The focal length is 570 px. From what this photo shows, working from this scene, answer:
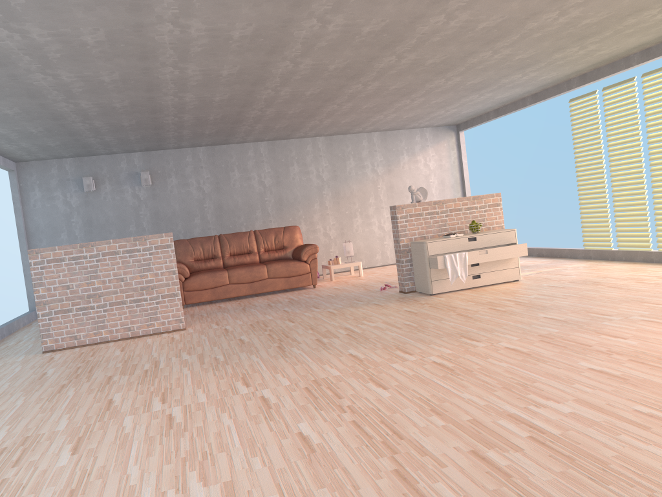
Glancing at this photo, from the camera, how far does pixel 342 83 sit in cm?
637

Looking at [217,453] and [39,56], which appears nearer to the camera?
[217,453]

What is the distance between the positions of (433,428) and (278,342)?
8.23 ft

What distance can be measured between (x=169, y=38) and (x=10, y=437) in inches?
114

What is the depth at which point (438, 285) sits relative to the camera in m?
6.43

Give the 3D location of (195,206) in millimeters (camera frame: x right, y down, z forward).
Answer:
(-2297, -718, 9723)

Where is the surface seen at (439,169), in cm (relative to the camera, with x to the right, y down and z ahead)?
(206, -150, 1089)

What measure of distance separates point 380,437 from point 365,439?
0.22 ft

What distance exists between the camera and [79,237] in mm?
9248

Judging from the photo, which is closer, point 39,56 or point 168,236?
point 39,56

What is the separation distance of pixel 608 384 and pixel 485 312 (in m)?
2.24

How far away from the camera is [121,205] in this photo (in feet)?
30.9

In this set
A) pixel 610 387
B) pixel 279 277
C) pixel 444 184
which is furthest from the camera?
pixel 444 184

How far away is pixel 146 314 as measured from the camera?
19.9 feet

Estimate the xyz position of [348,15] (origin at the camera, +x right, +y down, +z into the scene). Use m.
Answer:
(0.13, -1.73, 4.26)

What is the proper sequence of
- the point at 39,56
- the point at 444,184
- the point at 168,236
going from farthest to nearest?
1. the point at 444,184
2. the point at 168,236
3. the point at 39,56

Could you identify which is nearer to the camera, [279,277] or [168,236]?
[168,236]

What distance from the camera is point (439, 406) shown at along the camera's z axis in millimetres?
2856

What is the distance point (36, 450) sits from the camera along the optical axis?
2.94 metres

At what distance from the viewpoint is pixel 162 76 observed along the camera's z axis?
5.23 meters

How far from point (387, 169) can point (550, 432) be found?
8.53 m

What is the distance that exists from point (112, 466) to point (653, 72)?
22.3 ft

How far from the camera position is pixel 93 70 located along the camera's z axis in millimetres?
4804
